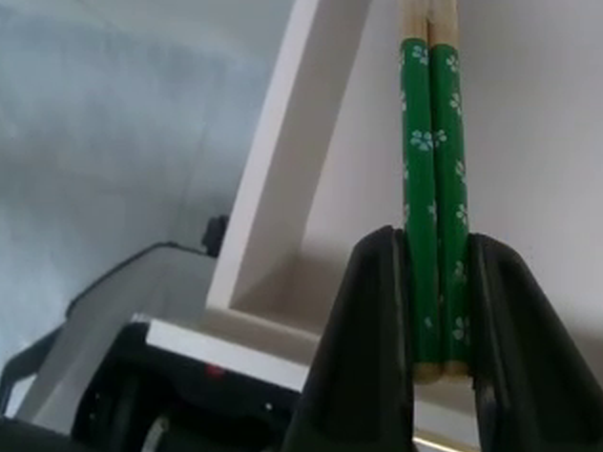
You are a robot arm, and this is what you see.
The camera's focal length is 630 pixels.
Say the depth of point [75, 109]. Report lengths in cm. Roughly 113.5 centimeters.
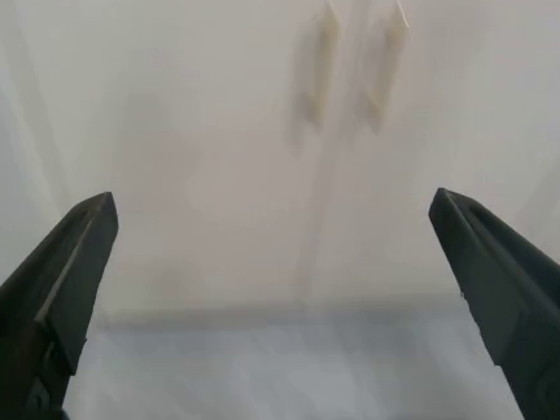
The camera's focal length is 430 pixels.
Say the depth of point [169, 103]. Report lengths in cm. Roughly 54.3 centimeters.
